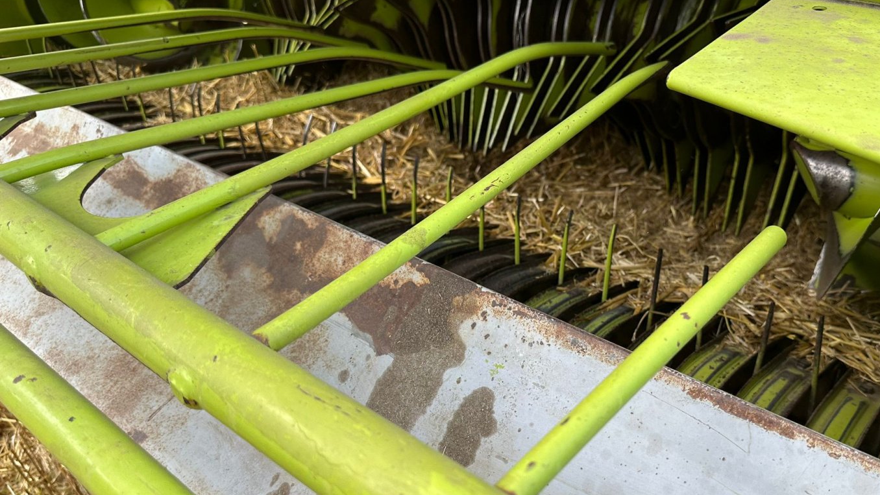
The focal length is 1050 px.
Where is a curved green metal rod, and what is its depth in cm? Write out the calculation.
Position in the image: (332, 142)
Endpoints: (104, 241), (602, 42)
Apparent size = √((602 − 104)² + (241 − 42)²) = 536 px
Actual size ≈ 48.0 cm
Depth = focal length × actual size ÷ apparent size = 1050 × 48.0 ÷ 536 = 94.0 cm
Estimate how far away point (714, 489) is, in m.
0.877
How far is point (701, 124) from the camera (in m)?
1.302
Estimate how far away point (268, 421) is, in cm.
63.3
